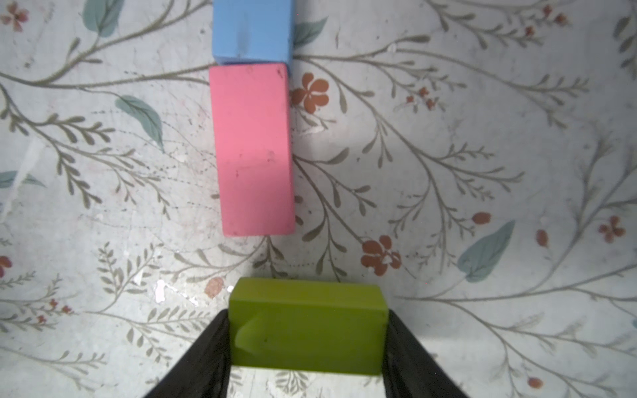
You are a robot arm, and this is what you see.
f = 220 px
Could you tell me the width of the pink block at (253,147)?
Answer:
~29 mm
Checking: how far is the pink block at (253,147) from my camera right now?
Answer:
~85 mm
Camera distance of the blue block at (251,31)?
Answer:
~81 mm
Give an estimate of the distance between the blue block at (251,31) and the lime green block at (306,326).
Answer:
~103 mm
